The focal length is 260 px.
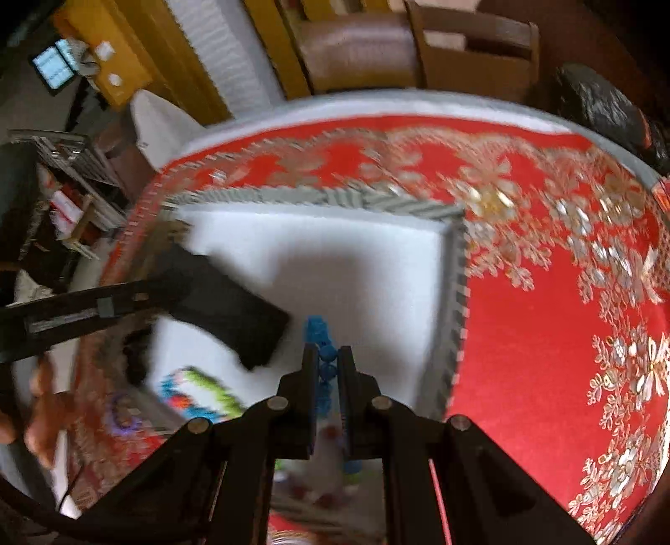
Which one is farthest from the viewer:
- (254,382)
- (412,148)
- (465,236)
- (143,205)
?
(143,205)

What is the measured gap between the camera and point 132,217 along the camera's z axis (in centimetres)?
36.6

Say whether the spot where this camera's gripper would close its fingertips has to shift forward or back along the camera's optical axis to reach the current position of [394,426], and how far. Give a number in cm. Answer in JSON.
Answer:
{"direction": "back", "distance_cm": 6.6}

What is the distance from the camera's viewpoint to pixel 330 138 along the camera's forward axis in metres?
0.290

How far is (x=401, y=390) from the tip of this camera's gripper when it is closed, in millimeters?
62

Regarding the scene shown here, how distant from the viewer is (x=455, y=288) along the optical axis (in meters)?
0.151

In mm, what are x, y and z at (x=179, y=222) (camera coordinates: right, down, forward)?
(-170, -75, 260)

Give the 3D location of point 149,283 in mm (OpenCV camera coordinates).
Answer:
(-112, -2, 137)

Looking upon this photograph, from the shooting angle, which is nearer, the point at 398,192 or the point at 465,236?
the point at 465,236

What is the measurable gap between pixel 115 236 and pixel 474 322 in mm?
2854

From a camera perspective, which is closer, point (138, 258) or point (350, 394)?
point (350, 394)

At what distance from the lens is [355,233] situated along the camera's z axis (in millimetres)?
210

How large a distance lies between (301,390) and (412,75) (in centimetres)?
85.5

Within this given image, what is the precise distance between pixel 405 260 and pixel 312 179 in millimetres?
141

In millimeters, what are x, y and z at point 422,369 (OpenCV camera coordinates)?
(65, 54, 154)

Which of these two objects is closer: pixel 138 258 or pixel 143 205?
pixel 138 258

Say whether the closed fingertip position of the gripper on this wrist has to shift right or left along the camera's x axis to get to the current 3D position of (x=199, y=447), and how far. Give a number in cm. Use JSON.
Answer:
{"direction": "left", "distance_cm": 3.4}

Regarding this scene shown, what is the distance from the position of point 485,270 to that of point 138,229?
18.47 inches

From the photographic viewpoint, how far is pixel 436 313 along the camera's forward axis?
166 millimetres

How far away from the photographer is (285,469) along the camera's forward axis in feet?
0.470

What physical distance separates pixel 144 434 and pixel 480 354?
0.312 meters

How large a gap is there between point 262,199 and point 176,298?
0.125 metres

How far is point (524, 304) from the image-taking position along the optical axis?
0.151 m

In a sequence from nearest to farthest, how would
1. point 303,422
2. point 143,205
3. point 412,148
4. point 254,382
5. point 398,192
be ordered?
point 303,422 < point 254,382 < point 398,192 < point 412,148 < point 143,205

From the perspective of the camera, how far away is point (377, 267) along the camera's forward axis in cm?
19.3

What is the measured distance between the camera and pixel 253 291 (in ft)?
0.699

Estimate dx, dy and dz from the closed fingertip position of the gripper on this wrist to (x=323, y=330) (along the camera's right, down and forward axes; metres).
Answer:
(-0.001, -0.012, 0.011)
